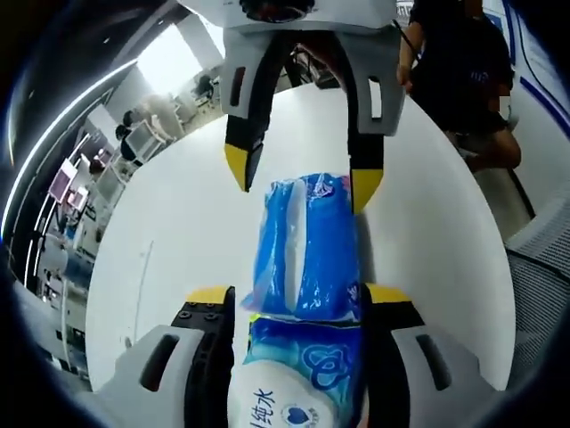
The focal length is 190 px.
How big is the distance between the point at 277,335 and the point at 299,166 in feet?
0.719

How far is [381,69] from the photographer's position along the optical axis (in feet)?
0.225

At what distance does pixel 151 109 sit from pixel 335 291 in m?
3.700

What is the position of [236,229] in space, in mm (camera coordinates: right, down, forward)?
(-76, 30, 247)

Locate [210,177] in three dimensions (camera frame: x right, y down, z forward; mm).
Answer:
(-162, -58, 345)

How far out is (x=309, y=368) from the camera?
0.085m

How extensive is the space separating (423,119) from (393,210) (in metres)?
0.197

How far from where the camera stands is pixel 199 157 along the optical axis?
1.391 feet

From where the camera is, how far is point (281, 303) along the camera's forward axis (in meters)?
0.120

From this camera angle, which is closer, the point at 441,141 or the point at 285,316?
the point at 285,316

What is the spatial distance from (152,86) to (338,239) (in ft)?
19.258

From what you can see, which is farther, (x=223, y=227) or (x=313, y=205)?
(x=223, y=227)

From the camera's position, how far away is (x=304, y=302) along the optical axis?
0.378 ft

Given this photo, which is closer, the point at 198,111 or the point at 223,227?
the point at 223,227

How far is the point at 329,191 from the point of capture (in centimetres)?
15.7

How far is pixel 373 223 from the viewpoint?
185 millimetres

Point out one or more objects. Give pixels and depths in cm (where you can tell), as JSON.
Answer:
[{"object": "white table", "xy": [178, 232], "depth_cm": 29.3}, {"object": "person", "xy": [459, 76]}, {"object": "tissue pack", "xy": [307, 259], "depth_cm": 13.1}]

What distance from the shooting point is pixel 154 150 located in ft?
6.952
